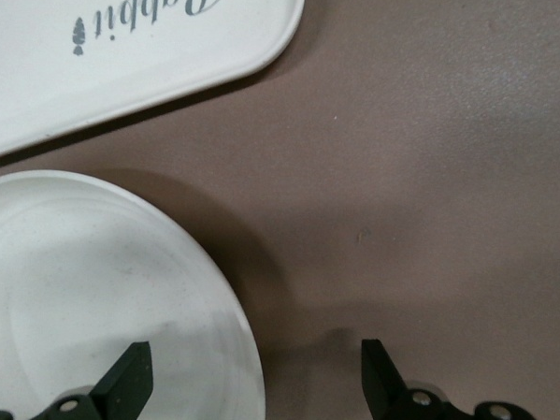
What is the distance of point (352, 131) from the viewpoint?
0.155m

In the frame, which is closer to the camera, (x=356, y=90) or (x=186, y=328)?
(x=356, y=90)

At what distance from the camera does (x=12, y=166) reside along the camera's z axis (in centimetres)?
19.6

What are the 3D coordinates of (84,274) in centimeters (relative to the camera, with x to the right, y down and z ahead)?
(-10.4, 3.4, 19.2)

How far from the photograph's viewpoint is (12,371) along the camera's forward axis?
208 mm

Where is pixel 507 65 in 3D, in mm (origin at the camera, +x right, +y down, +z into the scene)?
(88, -56, 140)

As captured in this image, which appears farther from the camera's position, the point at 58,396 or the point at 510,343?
the point at 58,396

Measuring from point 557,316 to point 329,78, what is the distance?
137 mm

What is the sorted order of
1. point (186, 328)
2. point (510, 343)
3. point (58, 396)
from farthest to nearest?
point (58, 396) > point (186, 328) > point (510, 343)

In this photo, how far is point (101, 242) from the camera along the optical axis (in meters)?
0.187

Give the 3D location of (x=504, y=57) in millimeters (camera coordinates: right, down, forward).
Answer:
(87, -59, 140)

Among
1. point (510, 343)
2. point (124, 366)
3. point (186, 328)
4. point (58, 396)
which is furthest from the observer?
point (58, 396)

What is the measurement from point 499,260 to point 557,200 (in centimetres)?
3.2

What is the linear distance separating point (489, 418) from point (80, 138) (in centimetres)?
20.3

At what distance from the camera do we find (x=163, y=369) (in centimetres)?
18.8

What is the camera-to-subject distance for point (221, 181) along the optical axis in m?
0.171

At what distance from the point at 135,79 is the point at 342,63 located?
98 millimetres

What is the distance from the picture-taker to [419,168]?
151 millimetres

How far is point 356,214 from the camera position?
159mm

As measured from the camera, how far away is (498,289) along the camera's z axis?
5.90 inches

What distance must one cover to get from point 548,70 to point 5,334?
297 millimetres

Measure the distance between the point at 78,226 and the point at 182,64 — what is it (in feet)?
0.325

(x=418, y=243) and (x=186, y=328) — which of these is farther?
(x=186, y=328)
